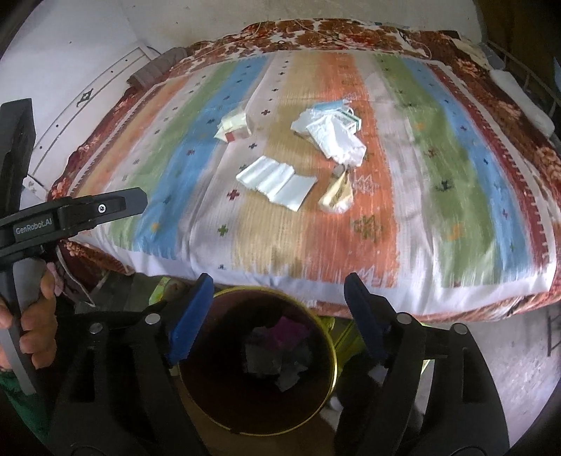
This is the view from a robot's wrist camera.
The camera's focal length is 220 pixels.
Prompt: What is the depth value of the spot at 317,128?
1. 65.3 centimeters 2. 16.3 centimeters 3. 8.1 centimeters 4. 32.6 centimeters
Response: 4. 32.6 centimeters

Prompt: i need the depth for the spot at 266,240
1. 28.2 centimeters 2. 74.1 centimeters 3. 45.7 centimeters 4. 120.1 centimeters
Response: 1. 28.2 centimeters

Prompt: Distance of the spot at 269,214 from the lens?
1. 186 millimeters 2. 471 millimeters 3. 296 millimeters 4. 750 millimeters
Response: 3. 296 millimeters

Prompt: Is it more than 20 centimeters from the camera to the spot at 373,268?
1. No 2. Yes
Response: 2. Yes

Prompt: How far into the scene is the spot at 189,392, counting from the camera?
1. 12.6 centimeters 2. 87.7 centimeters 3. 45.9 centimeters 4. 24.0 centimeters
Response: 4. 24.0 centimeters

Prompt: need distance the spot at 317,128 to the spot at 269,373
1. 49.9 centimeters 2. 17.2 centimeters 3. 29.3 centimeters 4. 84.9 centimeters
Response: 1. 49.9 centimeters

